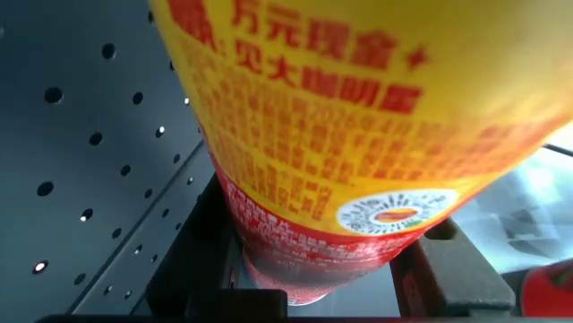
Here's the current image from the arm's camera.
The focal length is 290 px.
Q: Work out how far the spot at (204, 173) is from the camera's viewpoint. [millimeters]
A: Approx. 177 mm.
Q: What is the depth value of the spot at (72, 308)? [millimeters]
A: Approx. 123 mm.
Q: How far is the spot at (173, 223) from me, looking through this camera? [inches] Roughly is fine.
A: Approx. 7 in.
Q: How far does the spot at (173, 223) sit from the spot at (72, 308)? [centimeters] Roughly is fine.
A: Approx. 6 cm.
